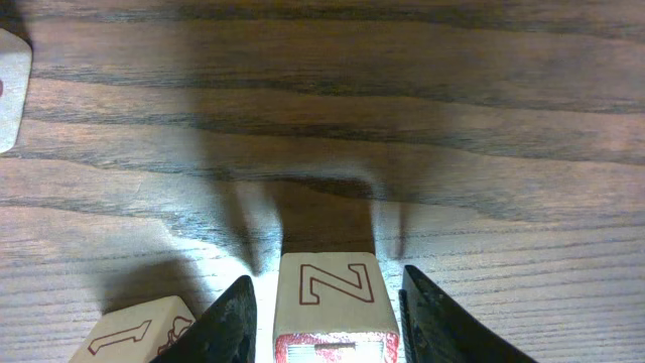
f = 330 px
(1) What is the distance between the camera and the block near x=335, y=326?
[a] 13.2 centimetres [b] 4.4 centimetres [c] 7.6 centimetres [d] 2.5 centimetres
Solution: c
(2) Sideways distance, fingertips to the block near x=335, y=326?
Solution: 0.4 centimetres to the right
